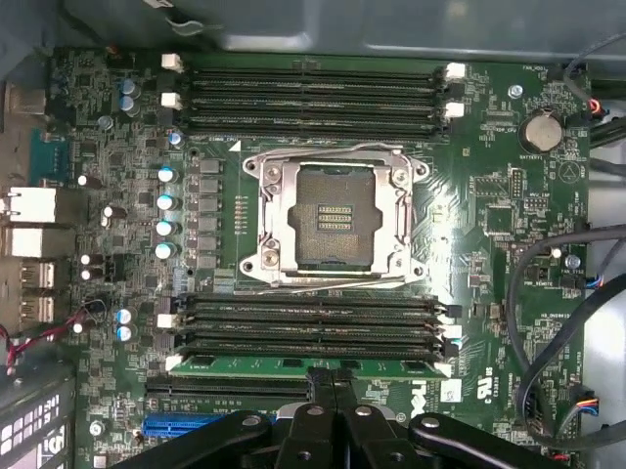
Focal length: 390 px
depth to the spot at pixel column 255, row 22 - 7.7 in
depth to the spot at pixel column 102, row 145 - 8.5 in
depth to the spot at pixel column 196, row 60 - 8.4 in
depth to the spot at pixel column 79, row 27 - 7.6 in
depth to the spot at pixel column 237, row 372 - 7.3 in
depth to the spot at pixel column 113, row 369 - 8.5 in
